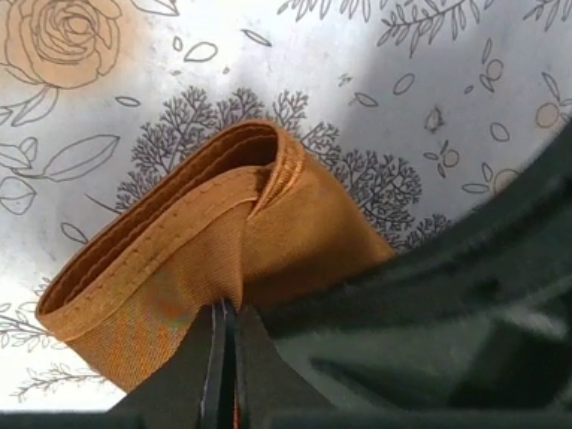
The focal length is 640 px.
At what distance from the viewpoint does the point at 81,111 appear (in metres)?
0.16

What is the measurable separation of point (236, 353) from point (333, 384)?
0.171 ft

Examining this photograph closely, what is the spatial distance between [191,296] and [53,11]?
0.07 meters

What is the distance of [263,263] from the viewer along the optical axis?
0.16 m

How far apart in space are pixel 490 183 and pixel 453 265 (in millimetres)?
69

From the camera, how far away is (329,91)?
178 millimetres

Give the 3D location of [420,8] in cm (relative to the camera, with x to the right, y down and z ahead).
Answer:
(3.6, -5.6, 18.0)

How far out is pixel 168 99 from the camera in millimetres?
163

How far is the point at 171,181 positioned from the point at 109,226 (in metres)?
0.02

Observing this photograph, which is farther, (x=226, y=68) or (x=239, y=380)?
(x=226, y=68)

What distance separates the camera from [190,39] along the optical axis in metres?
0.16

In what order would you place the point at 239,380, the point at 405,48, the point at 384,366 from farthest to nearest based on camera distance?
the point at 405,48
the point at 384,366
the point at 239,380

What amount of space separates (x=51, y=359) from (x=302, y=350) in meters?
0.07

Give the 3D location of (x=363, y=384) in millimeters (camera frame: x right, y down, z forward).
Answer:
(18, 41, 153)

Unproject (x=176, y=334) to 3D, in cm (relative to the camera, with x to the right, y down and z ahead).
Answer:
(-2.7, 2.9, 15.5)

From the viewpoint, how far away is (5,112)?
0.15m

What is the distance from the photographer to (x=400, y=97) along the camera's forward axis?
0.19 metres

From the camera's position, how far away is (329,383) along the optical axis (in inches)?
6.09

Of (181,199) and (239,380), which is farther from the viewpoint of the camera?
(181,199)

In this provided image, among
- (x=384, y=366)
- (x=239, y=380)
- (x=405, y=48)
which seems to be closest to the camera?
(x=239, y=380)

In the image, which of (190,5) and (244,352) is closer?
(244,352)

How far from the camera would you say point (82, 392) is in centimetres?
18.1

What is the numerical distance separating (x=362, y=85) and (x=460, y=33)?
0.108 ft
